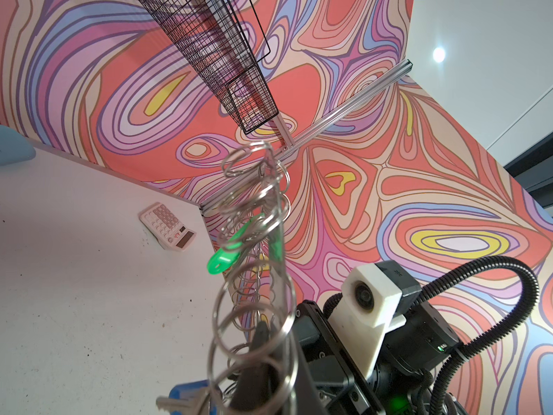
What's the length of the vector from pixel x=2, y=313 to pixel x=476, y=233? Report lengths in centimeters.
Answer: 102.3 centimeters
Give the depth of pixel x=429, y=354 relative to the camera. Report lengths in centimeters.
Answer: 21.4 centimeters
What's the depth of pixel x=126, y=202 in this frame? Report lengths in centimeters.
Answer: 60.7 centimeters
camera-to-pixel x=2, y=313 minus camera-to-pixel x=468, y=353? Report lengths in centimeters.
Answer: 9.7 centimeters
Need depth of pixel x=68, y=239 from the camera. Report lengths in centimeters.
Answer: 42.9 centimeters
In this photo, does pixel x=329, y=58 lie less than 30 centimeters from the point the shot was taken from? (Y/N)
Answer: N
What depth does the camera see pixel x=476, y=233 at? Report lengths in centimeters.
Answer: 68.3 centimeters
Pixel x=429, y=354 to pixel x=329, y=58, how far? Report lengths in centimeters.
Answer: 73.8 centimeters
